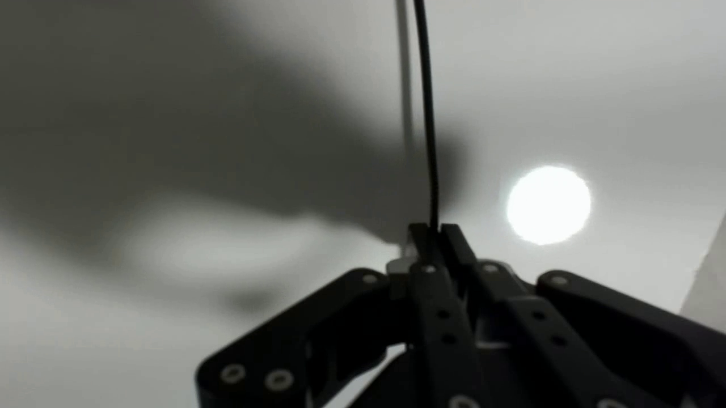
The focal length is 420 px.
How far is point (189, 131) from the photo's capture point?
174 millimetres

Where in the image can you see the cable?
(427, 107)

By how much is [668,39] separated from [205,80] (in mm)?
185

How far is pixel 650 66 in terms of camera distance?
0.17 meters

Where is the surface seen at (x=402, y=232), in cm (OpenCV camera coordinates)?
(1.8, 1.2, 18.9)

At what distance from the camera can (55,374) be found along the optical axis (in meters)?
0.21

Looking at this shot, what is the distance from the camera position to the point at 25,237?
189 millimetres

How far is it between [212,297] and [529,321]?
15.3 cm

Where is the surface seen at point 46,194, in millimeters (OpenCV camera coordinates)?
(-138, -5, 182)

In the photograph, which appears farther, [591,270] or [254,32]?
[591,270]

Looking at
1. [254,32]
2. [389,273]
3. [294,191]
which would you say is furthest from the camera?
[294,191]

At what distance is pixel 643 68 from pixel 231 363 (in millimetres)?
185

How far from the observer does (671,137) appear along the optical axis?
176 millimetres

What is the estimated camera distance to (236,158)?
0.583 ft

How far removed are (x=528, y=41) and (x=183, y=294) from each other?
18.8 cm

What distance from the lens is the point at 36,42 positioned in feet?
0.53

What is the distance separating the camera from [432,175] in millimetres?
170

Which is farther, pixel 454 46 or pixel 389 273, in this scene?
pixel 454 46
